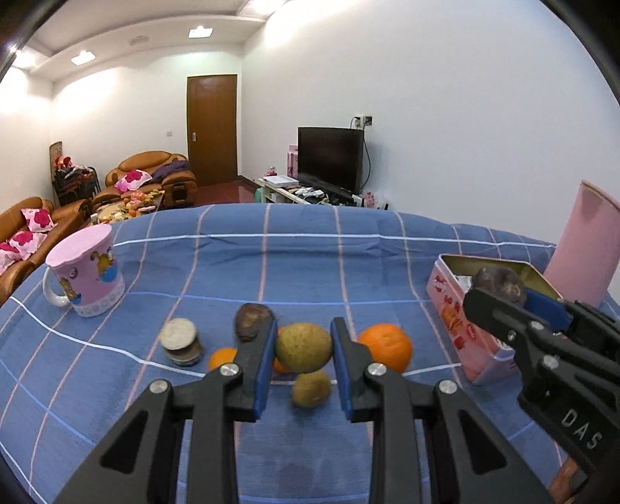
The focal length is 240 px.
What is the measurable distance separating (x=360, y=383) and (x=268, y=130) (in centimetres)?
329.3

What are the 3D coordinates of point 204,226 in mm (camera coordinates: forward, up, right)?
(291, 50, -129)

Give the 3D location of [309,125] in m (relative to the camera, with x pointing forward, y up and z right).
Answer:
(1.981, 1.326, 0.061)

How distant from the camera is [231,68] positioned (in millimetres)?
2996

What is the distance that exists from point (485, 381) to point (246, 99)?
4.340 meters

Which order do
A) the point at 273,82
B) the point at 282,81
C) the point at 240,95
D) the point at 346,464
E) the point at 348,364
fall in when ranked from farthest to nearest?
the point at 240,95 → the point at 273,82 → the point at 282,81 → the point at 346,464 → the point at 348,364

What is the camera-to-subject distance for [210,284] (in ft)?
0.840

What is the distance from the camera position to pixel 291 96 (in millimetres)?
2094

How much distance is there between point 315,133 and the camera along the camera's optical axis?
1.673 metres

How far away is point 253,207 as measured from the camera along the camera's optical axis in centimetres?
30.9

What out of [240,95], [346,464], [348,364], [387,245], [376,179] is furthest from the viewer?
[240,95]

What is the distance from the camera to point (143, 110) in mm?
2611

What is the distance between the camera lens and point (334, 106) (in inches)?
63.81

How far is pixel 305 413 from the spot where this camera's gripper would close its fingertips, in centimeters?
7.0

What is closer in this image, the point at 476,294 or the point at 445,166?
the point at 476,294

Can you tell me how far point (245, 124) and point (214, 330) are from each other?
13.637 ft

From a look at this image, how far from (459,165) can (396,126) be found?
48.8cm

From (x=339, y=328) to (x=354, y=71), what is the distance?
1934 millimetres

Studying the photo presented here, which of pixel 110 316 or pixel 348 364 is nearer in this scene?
pixel 348 364

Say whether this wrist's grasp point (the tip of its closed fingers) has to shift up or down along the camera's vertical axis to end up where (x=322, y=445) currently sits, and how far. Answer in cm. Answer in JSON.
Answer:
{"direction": "down", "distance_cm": 8.3}

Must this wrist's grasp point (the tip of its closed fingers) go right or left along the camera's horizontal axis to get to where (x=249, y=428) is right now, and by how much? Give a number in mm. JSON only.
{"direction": "left", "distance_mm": 36}

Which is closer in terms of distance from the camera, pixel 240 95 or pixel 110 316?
pixel 110 316

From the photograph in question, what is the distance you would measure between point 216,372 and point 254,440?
0.090 metres

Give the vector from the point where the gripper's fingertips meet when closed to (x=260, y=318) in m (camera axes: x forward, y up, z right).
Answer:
(0.060, -0.009, -0.035)

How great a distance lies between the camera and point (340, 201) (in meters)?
1.526

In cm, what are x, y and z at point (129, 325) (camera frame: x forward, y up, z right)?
(19.3, -6.3, -18.1)

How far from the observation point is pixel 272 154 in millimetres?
2799
